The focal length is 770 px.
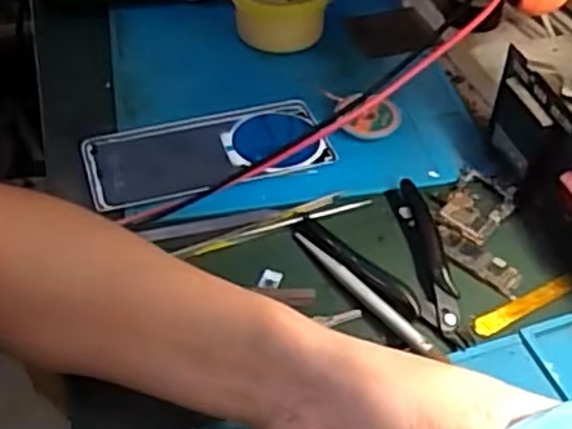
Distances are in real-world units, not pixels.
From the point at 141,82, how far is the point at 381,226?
0.749ft

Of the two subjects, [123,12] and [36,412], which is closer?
[123,12]

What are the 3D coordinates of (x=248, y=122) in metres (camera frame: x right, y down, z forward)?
(-0.027, -0.066, 0.544)

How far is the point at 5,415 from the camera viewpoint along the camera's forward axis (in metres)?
1.232

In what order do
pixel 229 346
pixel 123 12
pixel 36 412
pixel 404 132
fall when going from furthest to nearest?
pixel 36 412 → pixel 123 12 → pixel 404 132 → pixel 229 346

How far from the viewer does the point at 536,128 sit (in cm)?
45.0

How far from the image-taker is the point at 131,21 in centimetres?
64.0

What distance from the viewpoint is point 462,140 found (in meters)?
0.542

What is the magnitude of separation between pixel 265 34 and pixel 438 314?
0.942ft

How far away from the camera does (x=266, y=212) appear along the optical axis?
48.1 cm

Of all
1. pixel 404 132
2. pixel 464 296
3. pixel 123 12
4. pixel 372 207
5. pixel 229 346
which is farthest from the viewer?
pixel 123 12

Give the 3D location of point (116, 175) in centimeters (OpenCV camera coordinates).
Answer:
(-11.2, -2.6, 50.5)

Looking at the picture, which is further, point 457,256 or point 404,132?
point 404,132

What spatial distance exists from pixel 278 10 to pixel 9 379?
2.965 feet

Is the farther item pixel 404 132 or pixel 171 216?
pixel 404 132

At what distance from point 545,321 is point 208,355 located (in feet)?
0.643

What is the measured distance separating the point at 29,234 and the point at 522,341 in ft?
0.863

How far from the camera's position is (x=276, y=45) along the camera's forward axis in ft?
2.006

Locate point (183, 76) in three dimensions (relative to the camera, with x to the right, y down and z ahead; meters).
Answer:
(-0.079, -0.107, 0.594)

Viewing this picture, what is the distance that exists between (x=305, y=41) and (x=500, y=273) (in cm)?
25.9

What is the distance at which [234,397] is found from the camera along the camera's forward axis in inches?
12.97

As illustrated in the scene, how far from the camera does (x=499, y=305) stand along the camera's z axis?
43.5 cm

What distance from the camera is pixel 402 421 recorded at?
283mm
